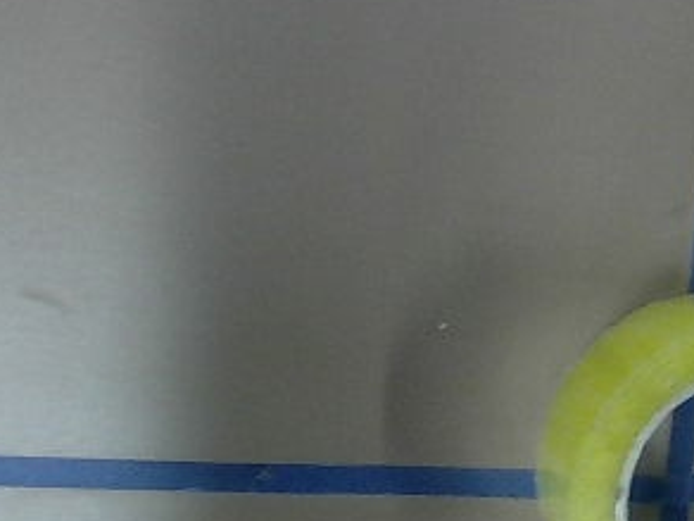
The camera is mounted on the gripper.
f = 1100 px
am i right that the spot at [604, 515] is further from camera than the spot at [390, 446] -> no
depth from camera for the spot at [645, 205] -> about 34.7 centimeters
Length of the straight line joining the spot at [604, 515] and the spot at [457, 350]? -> about 7.5 centimeters
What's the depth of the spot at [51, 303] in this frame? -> about 34.2 centimeters
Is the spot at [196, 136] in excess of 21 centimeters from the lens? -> yes
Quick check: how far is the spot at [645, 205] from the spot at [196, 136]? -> about 14.0 centimeters
